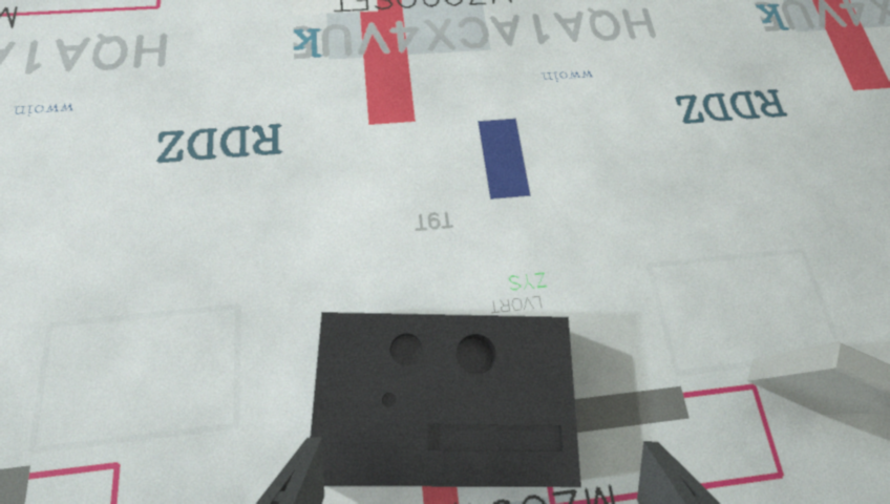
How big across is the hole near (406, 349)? around 1.4cm
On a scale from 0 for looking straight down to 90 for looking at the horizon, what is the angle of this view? around 20°
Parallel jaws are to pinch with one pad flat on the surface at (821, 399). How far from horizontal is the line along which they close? around 0°
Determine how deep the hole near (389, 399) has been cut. around 0.4cm
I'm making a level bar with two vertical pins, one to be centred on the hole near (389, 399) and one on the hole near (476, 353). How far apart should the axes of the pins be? around 4.1cm
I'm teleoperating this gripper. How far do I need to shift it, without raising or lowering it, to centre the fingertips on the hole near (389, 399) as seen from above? around 3.6cm
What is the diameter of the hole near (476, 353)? around 1.7cm
